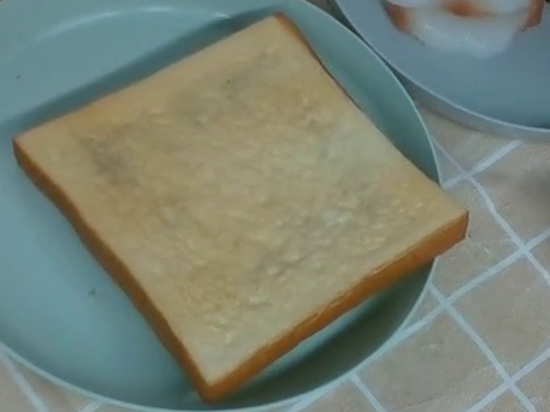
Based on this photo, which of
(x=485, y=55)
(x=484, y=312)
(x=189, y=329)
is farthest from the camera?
(x=485, y=55)

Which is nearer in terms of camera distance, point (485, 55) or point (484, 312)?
point (484, 312)

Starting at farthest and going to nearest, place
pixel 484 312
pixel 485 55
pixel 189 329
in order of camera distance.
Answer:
pixel 485 55
pixel 484 312
pixel 189 329

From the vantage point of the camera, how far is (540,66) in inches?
20.08

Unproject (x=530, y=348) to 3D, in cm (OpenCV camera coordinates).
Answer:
(10.0, 5.6, 43.4)

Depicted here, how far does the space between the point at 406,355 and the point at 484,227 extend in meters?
0.070

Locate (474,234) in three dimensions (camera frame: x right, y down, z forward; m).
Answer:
(0.081, 0.011, 0.457)

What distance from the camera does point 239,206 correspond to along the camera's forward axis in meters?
0.412

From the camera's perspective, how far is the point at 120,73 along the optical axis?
462mm

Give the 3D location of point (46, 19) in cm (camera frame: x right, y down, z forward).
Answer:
(-8.4, -6.9, 45.5)

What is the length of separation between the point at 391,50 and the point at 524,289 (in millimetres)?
121

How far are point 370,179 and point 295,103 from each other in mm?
43

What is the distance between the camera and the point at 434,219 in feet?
1.350

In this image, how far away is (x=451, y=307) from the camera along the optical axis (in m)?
0.438

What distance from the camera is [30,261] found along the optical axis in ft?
1.362

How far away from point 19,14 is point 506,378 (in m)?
0.228

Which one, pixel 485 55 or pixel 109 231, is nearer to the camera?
pixel 109 231

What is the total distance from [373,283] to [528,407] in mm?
79

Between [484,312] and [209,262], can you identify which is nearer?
[209,262]

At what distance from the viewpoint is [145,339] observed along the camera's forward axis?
40.7cm

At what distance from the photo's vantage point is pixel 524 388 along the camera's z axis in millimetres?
425

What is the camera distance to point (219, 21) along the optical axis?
0.476m

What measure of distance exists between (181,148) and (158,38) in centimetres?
6.8
